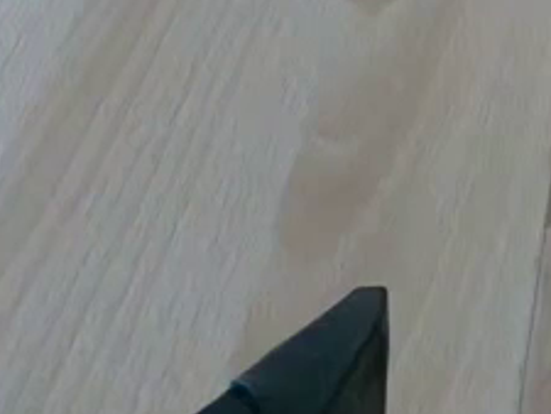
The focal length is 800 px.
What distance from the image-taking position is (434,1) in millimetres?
274

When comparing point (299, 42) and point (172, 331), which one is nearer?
point (172, 331)

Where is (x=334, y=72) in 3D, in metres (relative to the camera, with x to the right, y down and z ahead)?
(0.020, -0.045, 0.265)

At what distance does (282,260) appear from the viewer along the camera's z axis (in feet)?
0.78

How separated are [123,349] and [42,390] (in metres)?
0.02

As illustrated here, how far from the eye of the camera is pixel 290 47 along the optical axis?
270mm

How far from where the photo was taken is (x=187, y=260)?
0.791ft

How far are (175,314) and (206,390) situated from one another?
0.079 feet

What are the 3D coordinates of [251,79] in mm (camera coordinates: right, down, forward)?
(-7, -42, 266)

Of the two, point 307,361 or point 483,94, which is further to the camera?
point 483,94

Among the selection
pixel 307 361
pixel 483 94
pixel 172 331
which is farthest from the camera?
pixel 483 94

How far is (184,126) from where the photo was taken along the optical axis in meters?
0.26

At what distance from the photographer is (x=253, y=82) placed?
10.44 inches

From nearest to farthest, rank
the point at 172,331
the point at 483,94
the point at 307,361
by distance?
1. the point at 307,361
2. the point at 172,331
3. the point at 483,94

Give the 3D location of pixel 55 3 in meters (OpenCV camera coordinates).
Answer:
(-0.072, -0.068, 0.284)

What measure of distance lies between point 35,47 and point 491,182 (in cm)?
15.4

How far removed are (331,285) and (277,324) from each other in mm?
19

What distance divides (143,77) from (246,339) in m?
0.10

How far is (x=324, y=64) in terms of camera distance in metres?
0.27

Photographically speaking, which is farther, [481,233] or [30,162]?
[30,162]

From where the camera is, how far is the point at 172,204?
249mm

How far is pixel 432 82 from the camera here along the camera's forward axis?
10.23 inches

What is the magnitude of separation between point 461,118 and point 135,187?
0.10 meters
